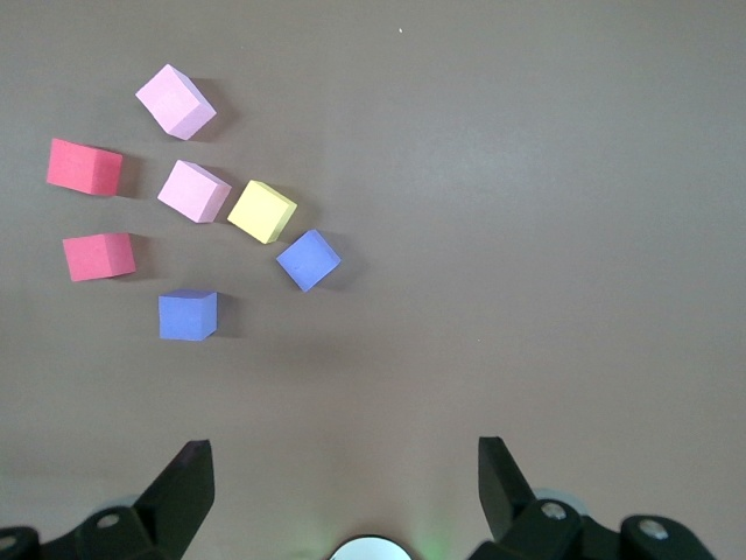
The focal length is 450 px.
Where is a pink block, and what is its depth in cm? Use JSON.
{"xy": [192, 191], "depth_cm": 59.7}
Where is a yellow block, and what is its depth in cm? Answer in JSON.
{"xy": [262, 210], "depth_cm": 59.8}
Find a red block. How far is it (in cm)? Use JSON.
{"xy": [101, 256], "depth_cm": 61.0}
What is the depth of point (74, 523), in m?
0.744
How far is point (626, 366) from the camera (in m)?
0.677
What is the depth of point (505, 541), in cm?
9.2
